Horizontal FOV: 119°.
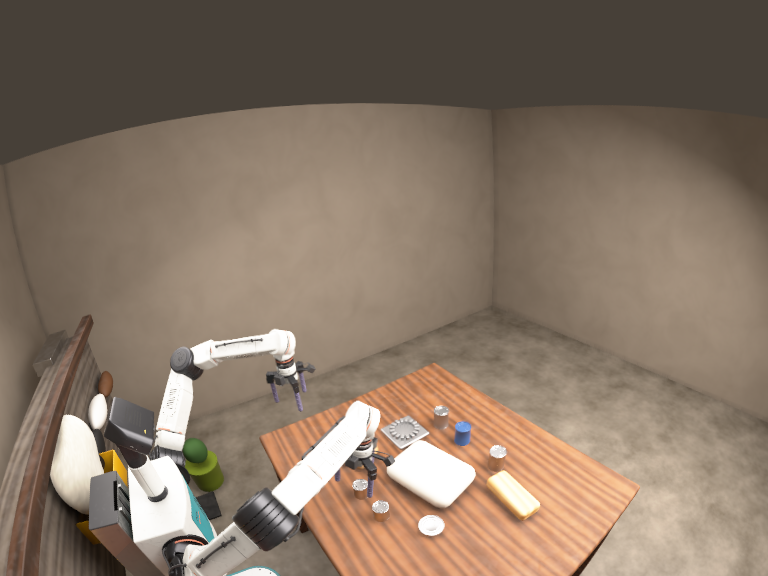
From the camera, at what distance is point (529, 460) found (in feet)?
4.304

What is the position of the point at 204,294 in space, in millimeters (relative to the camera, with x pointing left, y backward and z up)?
(1383, -2630, -50)

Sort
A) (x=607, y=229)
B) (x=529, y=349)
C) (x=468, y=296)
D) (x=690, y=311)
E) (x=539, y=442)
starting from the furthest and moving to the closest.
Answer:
(x=468, y=296)
(x=529, y=349)
(x=607, y=229)
(x=690, y=311)
(x=539, y=442)

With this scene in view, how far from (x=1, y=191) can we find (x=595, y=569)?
167.89 inches

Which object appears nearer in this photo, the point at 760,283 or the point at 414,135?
the point at 760,283

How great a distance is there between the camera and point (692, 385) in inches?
98.19

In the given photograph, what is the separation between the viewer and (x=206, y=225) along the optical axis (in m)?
2.505

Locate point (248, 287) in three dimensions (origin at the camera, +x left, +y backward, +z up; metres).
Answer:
(1.079, -2.822, 0.004)

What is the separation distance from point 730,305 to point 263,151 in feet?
13.015

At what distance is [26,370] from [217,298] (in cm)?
157.2

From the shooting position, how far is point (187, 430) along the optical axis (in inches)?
104.93

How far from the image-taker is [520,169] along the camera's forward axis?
3676 millimetres

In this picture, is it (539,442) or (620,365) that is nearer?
(539,442)

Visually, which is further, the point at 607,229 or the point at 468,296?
the point at 468,296

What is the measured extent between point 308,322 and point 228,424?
1138mm

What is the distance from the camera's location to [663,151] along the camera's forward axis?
232.0cm

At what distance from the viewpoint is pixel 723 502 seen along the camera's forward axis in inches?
54.97

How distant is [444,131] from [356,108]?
3.337 feet

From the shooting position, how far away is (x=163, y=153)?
2176 mm

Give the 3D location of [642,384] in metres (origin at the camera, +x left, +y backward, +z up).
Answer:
(-2.352, -2.729, -0.878)

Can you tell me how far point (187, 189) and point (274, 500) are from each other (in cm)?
239.5

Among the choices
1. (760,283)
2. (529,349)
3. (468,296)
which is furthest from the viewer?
(468,296)

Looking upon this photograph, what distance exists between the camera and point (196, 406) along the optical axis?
2.797m
